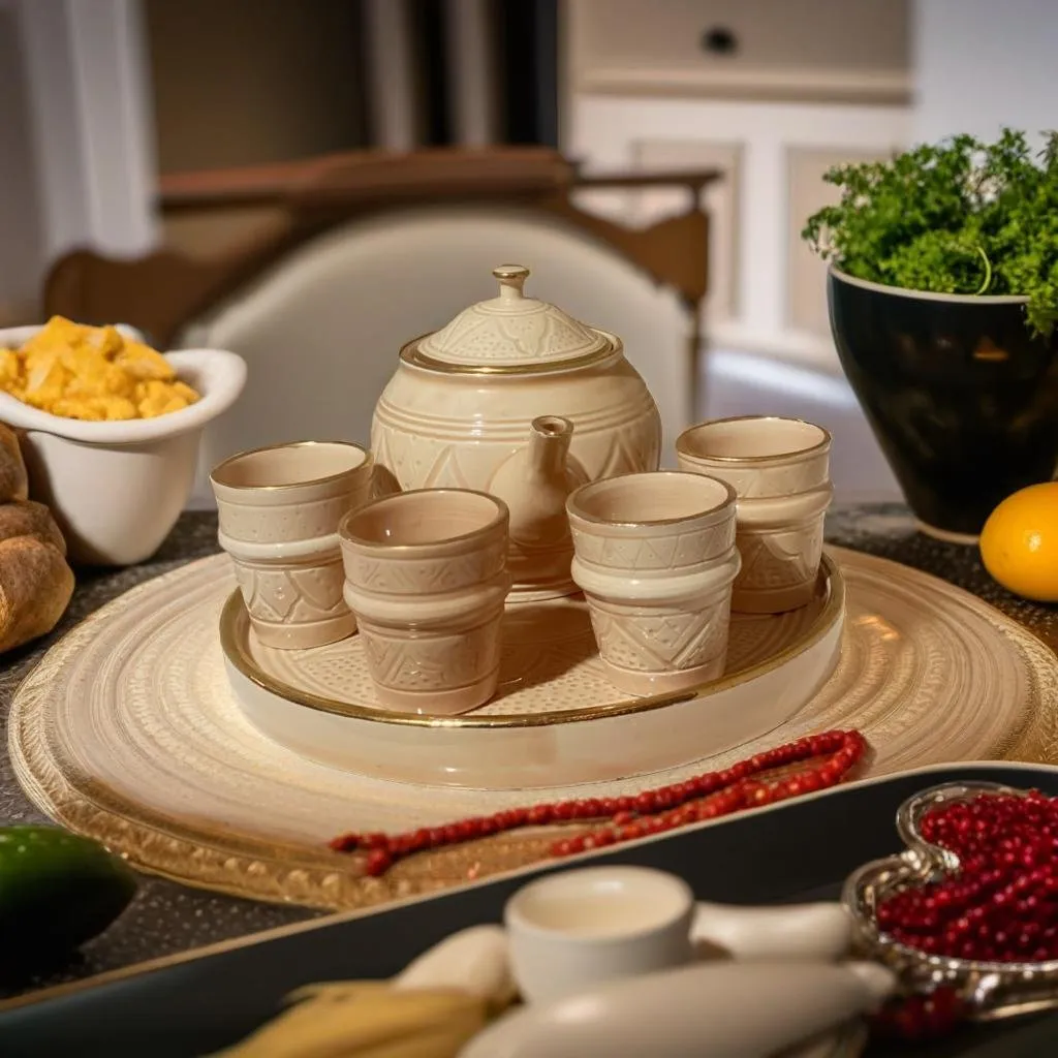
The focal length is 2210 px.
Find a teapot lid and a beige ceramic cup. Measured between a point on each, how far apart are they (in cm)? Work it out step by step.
Teapot lid: at (511, 333), depth ≈ 103.2 cm
Beige ceramic cup: at (430, 595), depth ≈ 91.0 cm
Offset across the image ≈ 12.3 cm
Depth offset = 103.2 − 91.0 = 12.2 cm
Straight-line distance = √(offset across the image² + depth offset²) = √(12.3² + 12.2²) = 17.3 cm
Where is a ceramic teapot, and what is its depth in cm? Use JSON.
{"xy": [518, 421], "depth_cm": 100.9}
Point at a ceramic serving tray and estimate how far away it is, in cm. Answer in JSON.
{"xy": [537, 702], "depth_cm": 95.6}
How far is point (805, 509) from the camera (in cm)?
101.4
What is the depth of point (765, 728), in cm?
96.2
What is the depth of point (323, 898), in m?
0.849
